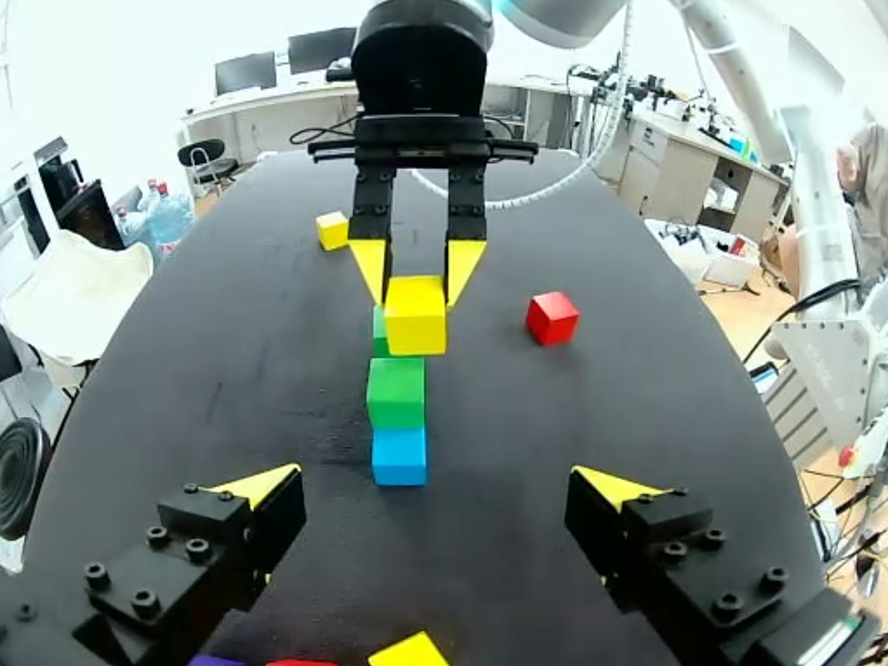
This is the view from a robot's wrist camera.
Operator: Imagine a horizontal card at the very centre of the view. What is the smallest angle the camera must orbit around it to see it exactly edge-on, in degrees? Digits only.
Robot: 46
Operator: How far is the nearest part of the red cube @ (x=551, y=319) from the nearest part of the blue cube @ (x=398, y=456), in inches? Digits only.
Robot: 5.3
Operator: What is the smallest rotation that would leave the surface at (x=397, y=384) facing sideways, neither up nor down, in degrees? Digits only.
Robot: 89
